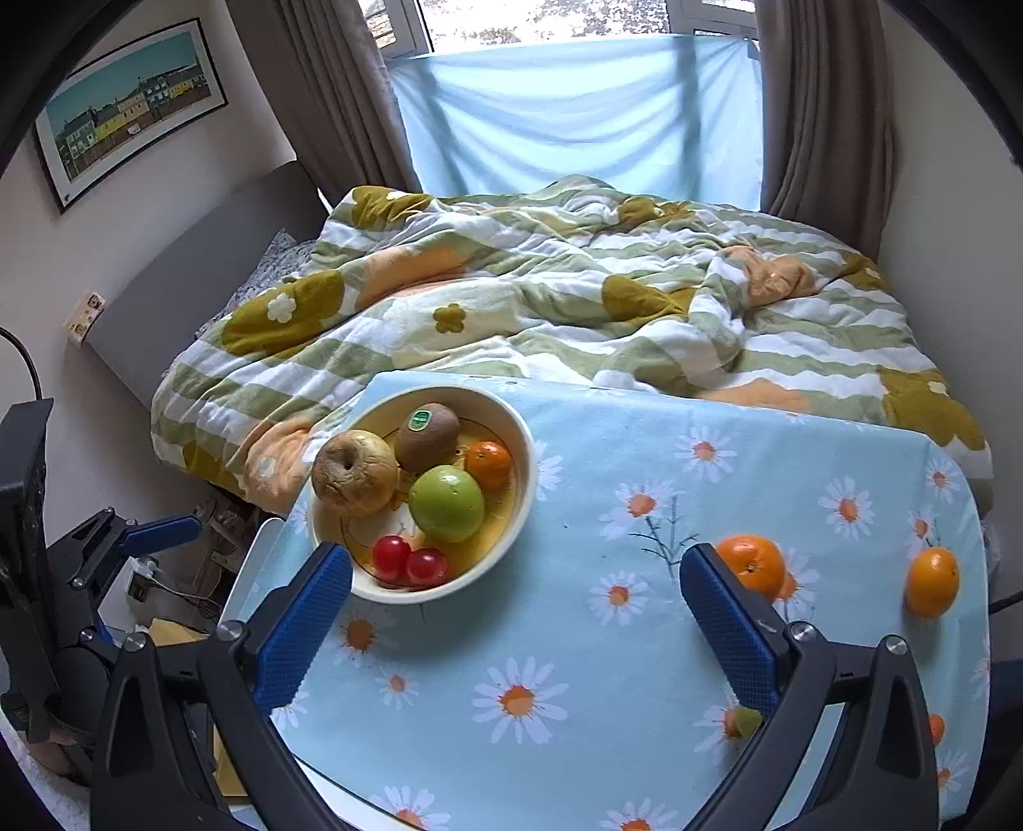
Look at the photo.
**If this image were split down the middle into two tiles, which tile would lack the wrinkled brown apple, right or left?**
right

**Of right or left, which half of the picture contains the wrinkled brown apple?**
left

